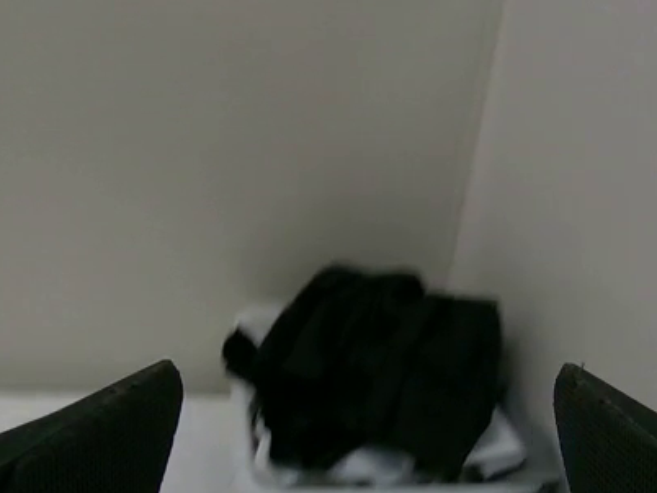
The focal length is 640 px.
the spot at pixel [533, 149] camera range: 0.624 m
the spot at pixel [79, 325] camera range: 0.760 m
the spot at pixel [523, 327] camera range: 0.615 m
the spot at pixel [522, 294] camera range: 0.624 m
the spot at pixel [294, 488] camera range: 0.507 m
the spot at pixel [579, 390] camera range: 0.123 m
